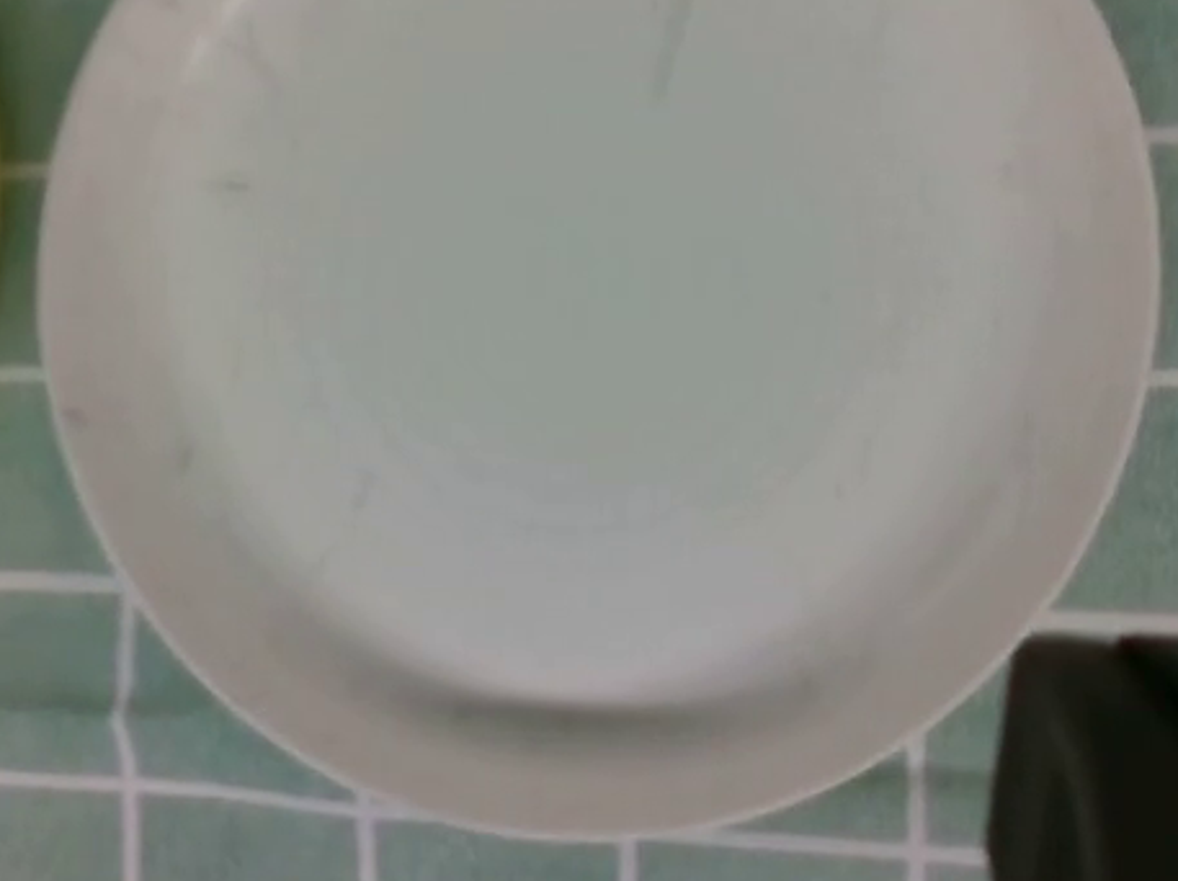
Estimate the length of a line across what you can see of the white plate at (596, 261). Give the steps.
Real span ≈ 20.0 cm
Edges: (42, 276), (1158, 276)
Span in the image = 1158 - 42 = 1116 px
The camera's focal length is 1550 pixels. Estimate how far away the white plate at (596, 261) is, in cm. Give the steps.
Distance = focal length × real span / span in the image = 1550 × 20.0 / 1116 = 27.8 cm
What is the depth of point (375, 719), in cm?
28.9
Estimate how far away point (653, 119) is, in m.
0.29
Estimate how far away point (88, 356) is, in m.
0.30
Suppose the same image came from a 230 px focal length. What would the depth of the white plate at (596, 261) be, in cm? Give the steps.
Distance = focal length × real span / span in the image = 230 × 20.0 / 1116 = 4.1 cm
